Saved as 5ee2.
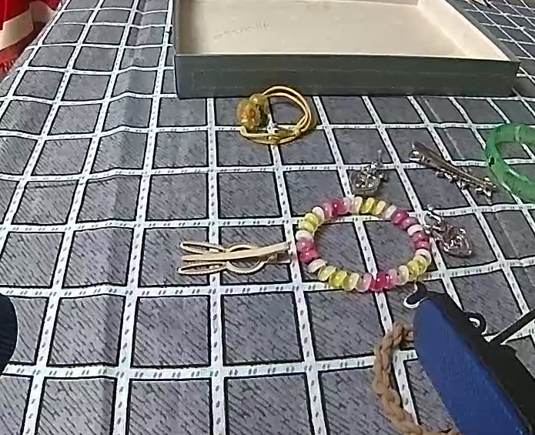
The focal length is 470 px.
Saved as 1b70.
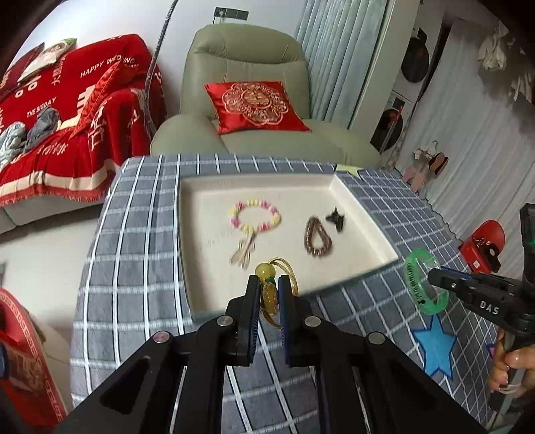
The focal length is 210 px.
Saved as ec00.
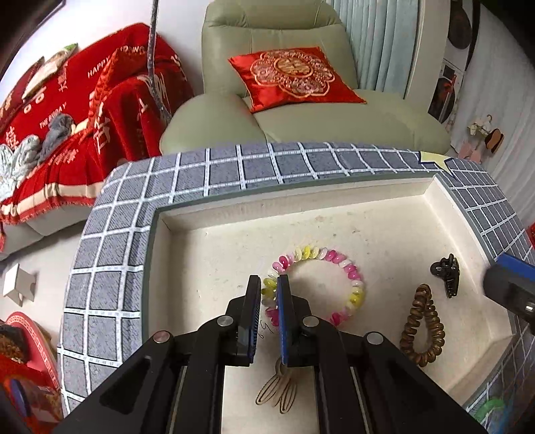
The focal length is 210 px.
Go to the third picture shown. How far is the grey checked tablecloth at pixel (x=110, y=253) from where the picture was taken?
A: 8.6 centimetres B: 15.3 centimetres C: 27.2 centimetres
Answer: B: 15.3 centimetres
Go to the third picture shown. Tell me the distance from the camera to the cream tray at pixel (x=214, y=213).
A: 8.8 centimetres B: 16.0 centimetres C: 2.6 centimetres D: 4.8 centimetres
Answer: B: 16.0 centimetres
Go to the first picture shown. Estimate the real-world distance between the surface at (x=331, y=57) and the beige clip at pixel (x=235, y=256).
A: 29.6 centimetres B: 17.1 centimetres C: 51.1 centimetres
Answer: B: 17.1 centimetres
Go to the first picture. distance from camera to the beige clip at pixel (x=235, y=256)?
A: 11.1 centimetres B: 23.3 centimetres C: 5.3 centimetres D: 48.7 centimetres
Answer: B: 23.3 centimetres
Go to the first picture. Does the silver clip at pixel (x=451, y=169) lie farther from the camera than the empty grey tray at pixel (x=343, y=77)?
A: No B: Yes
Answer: A: No
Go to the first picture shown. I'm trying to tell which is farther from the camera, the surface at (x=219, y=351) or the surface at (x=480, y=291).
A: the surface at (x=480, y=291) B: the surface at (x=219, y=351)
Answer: A: the surface at (x=480, y=291)
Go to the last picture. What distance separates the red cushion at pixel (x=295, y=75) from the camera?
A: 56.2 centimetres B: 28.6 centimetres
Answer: A: 56.2 centimetres
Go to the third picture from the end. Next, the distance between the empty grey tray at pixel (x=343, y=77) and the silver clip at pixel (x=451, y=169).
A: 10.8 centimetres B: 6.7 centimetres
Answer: A: 10.8 centimetres
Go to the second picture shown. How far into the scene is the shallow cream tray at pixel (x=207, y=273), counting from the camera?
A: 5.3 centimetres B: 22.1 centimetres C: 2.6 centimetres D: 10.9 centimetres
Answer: B: 22.1 centimetres
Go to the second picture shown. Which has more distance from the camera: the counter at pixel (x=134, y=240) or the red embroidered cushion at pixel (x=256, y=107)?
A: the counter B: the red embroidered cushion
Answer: B: the red embroidered cushion
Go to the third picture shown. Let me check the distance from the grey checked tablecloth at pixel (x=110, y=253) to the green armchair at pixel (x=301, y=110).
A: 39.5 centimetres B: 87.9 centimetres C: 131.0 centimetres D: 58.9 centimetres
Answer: D: 58.9 centimetres
